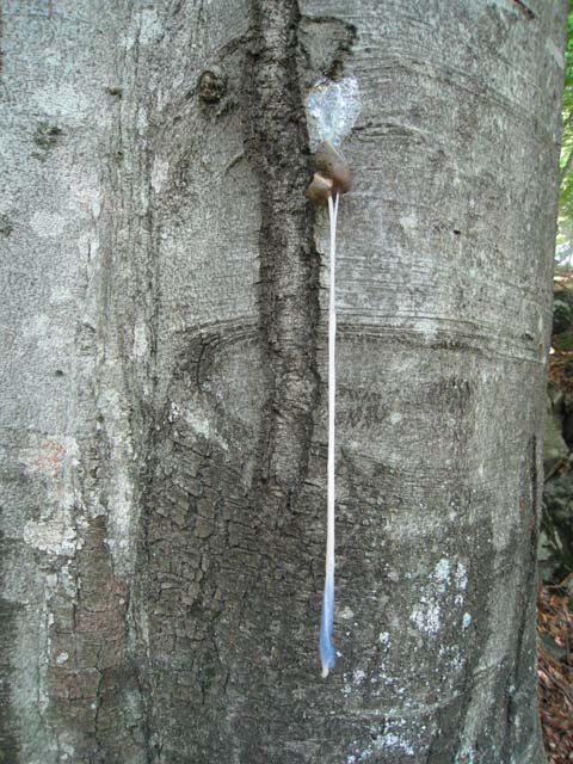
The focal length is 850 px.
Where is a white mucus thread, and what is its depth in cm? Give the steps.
Position in the image: (331, 462)
Edges: (327, 673), (334, 197)
Size in pixels = sqrt((334 - 327)^2 + (673 - 197)^2) = 476 px
True size ≈ 32.0 cm
Depth = focal length * true size / size in pixels = 850 * 32.0 / 476 = 57.1 cm
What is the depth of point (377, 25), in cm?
59.1
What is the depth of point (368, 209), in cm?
59.4
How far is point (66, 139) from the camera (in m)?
0.64
